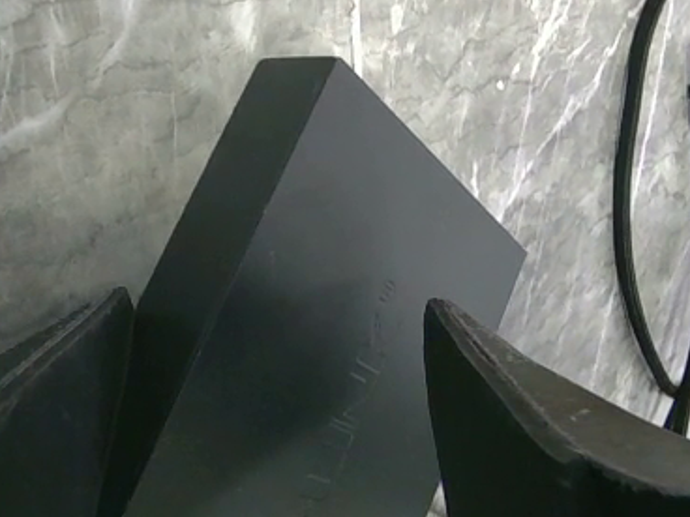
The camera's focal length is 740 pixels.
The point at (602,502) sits 6 centimetres from the camera.
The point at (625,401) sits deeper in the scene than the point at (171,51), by 22 centimetres.
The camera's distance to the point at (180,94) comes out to 15 centimetres.
